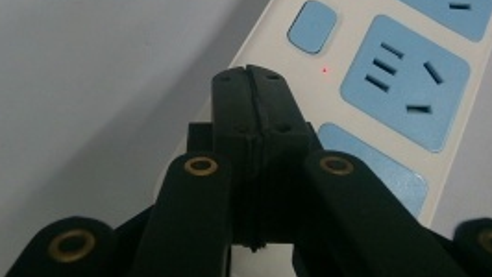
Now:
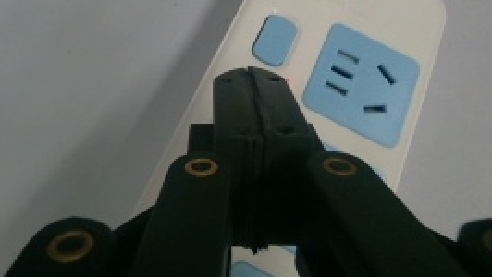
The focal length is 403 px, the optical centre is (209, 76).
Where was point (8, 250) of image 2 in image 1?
[90, 117]
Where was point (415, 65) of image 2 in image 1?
out of view
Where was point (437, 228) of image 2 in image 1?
out of view
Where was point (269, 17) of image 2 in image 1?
out of view
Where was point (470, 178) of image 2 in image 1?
out of view
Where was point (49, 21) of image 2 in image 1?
out of view
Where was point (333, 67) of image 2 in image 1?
out of view
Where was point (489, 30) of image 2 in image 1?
out of view
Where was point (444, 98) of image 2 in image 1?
out of view
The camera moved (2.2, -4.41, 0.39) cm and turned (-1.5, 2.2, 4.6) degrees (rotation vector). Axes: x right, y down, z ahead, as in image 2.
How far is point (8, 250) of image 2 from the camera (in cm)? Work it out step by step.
Same point in image 1: (90, 117)
Lens distortion: small
Corrected for the turn = (90, 117) rotated by (1.5, -2.2, -4.6) degrees = (77, 117)
Shift in y = 117 - 250 = -133 px
Pixels from centre = 117 - 76 = 41 px
Depth = (focal length × move down - pixels from centre × move ahead) / shift = (403 × (-4.41) - 41 × 0.39) / (-133) = (-1777.23 - 15.99) / (-133) = -1793.22 / (-133) = 13.5 cm
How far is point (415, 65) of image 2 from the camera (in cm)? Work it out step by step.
Same point in image 1: out of view, so can't triangulate
Estimated depth ≈ 14.0 cm
